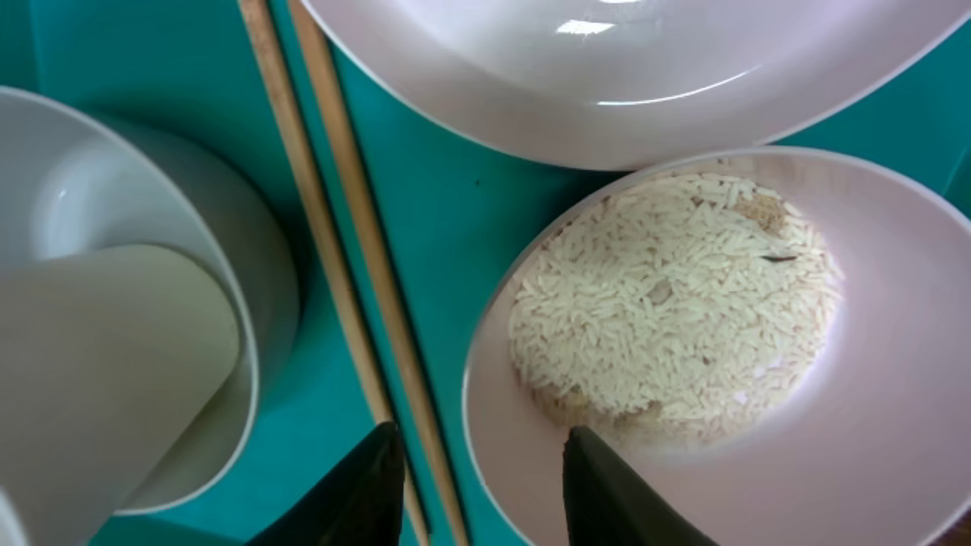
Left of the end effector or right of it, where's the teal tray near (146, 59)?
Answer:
left
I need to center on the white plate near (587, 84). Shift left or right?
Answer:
right
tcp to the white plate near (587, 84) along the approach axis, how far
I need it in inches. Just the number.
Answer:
2.5
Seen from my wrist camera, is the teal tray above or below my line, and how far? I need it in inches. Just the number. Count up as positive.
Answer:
2.7
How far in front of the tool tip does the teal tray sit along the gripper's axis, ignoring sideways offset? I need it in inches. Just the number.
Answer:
3.6
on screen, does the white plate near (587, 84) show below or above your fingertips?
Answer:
above
